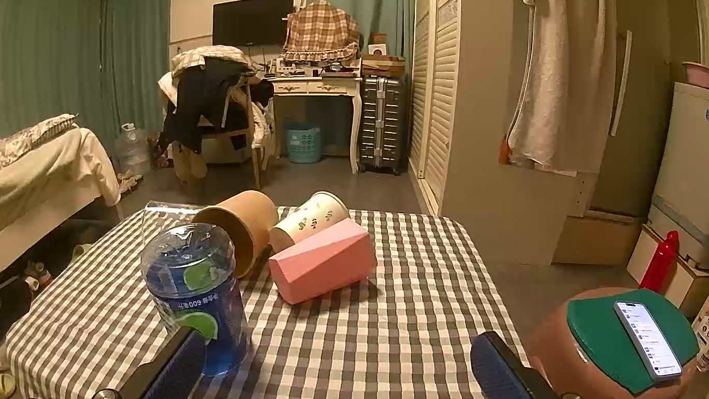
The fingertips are 0.12m off the table.
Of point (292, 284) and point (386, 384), point (292, 284) is higher.
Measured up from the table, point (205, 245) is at 0.11m.
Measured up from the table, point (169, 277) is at 0.10m.
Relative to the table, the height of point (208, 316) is 0.06m.
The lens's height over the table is 0.21m.
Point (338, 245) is 0.05m above the table.
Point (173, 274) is 0.10m above the table.
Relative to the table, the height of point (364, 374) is 0.00m.
